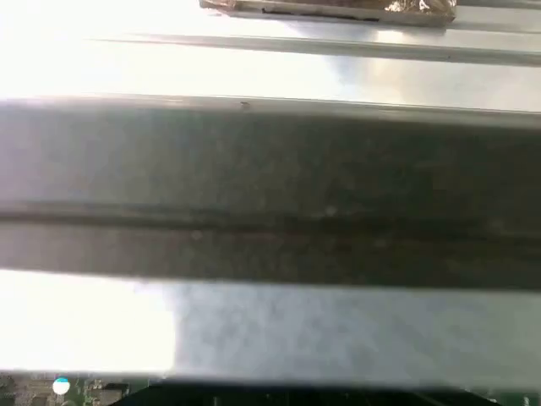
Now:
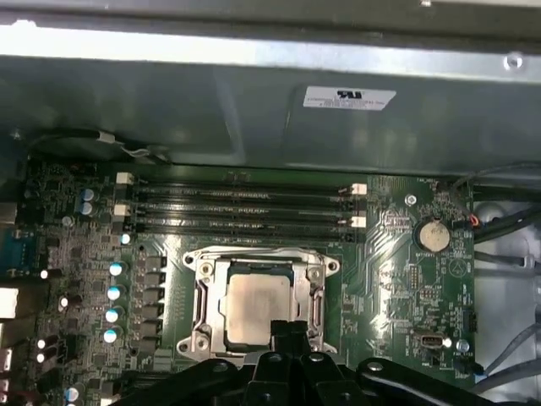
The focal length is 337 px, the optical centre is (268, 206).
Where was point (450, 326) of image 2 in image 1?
out of view
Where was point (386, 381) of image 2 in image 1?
on the gripper
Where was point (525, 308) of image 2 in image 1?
out of view
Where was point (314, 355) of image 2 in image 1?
on the gripper
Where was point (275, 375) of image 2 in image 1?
on the gripper
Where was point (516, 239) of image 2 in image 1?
out of view
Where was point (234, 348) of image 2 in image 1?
out of view
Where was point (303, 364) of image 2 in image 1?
on the gripper
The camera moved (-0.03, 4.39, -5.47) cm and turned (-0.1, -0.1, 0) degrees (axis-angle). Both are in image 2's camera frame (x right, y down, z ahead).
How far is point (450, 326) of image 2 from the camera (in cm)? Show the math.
Same point in image 1: out of view, so can't triangulate
Depth by eye ≈ 21.9 cm
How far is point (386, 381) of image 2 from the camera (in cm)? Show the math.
Same point in image 1: it moves with the camera, so can't triangulate
Depth by eye ≈ 10.1 cm
